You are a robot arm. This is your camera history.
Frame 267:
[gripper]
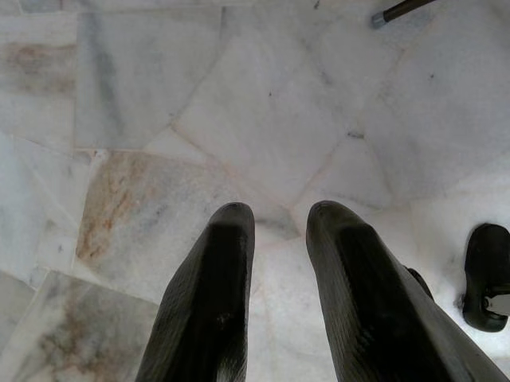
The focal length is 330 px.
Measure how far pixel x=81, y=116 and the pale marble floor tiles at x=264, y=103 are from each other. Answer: ~44.0 cm
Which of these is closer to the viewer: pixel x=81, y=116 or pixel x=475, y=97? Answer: Pixel x=475, y=97
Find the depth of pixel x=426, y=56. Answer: ~63.5 cm
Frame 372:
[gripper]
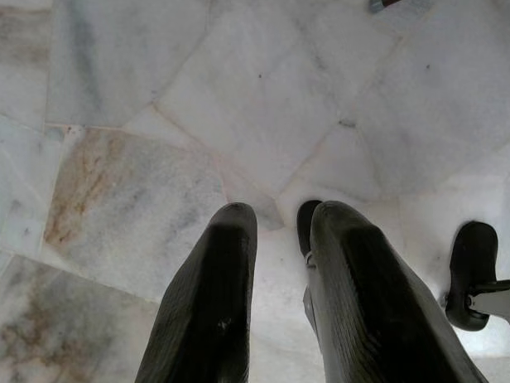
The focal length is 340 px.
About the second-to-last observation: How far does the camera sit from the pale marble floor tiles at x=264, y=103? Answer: ~68.5 cm
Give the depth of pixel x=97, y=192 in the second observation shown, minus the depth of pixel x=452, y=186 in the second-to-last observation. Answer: 9.4 cm
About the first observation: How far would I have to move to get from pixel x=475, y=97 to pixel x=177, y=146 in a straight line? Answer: ~60.9 cm
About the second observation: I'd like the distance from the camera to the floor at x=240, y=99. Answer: ~67.3 cm
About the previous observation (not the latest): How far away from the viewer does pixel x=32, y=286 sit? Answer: ~78.4 cm
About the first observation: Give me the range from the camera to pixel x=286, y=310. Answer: ~67.3 cm
